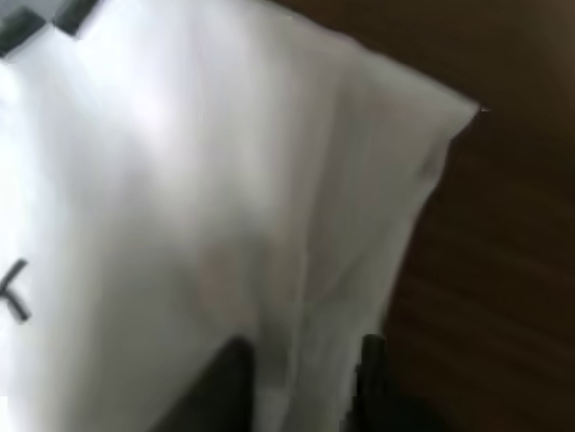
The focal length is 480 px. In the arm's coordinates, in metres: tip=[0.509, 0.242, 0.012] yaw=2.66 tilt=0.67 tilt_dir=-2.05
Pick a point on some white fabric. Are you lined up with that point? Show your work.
White fabric: at (191, 156)
Spot straight below the gripper: (290, 351)
Gap right in the picture ~ -0.025 m
Gap up in the picture ~ 0.047 m
Picture right, in the arm's axes = (cos(yaw), sin(yaw)) = (cos(2.66), sin(2.66)) = (-0.886, 0.463)
Picture up, in the arm's axes = (-sin(yaw), cos(yaw)) = (-0.463, -0.886)
Move = gap right * picture right + gap up * picture up = -0.025 * (-0.886, 0.463) + 0.047 * (-0.463, -0.886) = (0.000, -0.053) m
Target = tip + move = (0.509, 0.242) + (0.000, -0.053) = (0.509, 0.189) m
Length of the move = sqrt(0.000**2 + (-0.053)**2) = 0.053 m
Lined up (within 0.02 m)? 0.053 >= 0.02, so no
